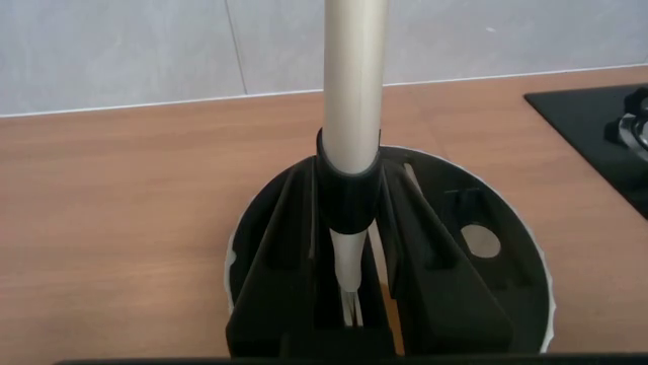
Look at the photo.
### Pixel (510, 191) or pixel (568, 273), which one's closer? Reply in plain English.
Comparing pixel (568, 273) with pixel (510, 191), the nearer to the camera is pixel (568, 273).

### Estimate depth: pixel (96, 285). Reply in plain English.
The distance from the camera to pixel (96, 285) is 337 mm.

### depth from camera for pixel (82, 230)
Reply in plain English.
The distance between the lens and pixel (82, 230) is 386 mm.

